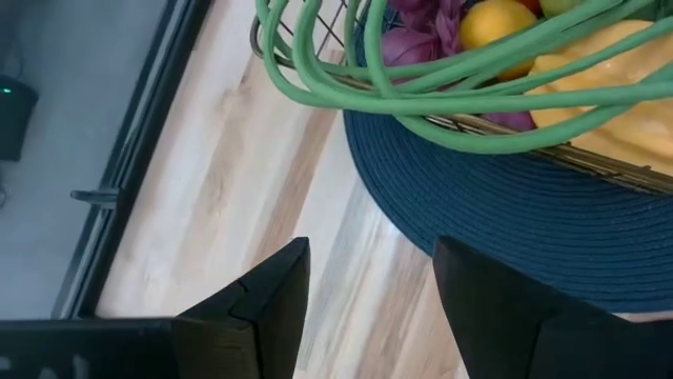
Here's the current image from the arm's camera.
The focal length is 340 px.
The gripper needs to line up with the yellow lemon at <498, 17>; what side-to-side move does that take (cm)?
right 9.4 cm
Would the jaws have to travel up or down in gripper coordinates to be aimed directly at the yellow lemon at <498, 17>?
up
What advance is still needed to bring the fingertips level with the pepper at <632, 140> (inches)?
~3.1 in
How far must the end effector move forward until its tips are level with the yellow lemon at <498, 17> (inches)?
~6.0 in
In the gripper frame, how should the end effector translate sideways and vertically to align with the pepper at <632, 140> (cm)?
right 14.3 cm; up 2.1 cm
